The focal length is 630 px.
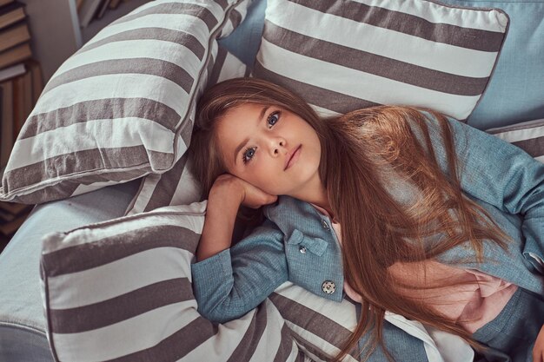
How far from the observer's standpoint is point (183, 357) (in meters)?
0.95

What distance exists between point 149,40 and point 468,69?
62 centimetres

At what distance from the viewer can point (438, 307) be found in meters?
1.17

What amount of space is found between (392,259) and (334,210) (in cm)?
14

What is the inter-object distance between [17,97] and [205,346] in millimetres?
1072

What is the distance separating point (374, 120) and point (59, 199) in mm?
621

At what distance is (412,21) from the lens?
1.26 meters

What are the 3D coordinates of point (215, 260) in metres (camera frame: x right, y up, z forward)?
(-0.10, -0.14, 1.09)

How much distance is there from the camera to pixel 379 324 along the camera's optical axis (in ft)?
3.68

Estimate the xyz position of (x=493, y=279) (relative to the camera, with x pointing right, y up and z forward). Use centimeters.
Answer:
(41, -18, 118)

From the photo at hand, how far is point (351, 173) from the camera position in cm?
123

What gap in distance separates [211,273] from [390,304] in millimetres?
327

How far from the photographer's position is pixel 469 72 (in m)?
1.25

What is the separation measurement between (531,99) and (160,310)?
0.87 metres

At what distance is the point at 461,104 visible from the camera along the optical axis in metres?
1.27

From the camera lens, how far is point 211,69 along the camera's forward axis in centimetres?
134

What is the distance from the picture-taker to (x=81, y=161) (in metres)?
1.11

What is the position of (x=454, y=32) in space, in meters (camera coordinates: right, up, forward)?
(0.36, 0.29, 1.25)
